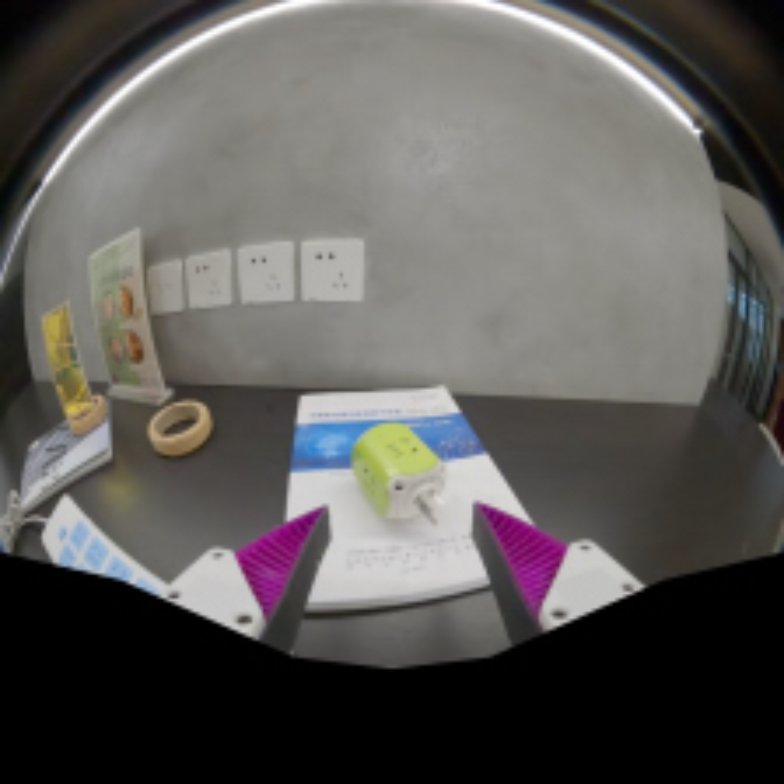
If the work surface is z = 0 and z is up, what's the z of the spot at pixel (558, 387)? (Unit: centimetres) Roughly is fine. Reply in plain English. It's 2 cm up.
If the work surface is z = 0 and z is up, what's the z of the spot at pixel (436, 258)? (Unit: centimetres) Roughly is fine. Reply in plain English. Its height is 21 cm.
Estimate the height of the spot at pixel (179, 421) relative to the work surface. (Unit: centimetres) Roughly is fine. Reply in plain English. Its height is 0 cm.
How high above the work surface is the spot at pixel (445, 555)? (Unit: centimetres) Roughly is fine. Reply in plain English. Its height is 2 cm.
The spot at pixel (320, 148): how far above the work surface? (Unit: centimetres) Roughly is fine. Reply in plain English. Its height is 37 cm.
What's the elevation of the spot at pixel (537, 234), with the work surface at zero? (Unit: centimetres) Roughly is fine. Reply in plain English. Its height is 26 cm.
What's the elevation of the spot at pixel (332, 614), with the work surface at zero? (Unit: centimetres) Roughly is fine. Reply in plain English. Its height is 0 cm.
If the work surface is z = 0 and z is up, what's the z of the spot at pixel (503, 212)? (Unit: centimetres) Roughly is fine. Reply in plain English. Its height is 29 cm.
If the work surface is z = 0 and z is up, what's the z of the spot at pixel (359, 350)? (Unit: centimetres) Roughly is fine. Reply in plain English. It's 7 cm up.
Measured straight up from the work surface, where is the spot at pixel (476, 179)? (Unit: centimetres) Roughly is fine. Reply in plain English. It's 33 cm up.
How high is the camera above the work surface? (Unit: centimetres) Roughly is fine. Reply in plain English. The camera is at 24 cm.
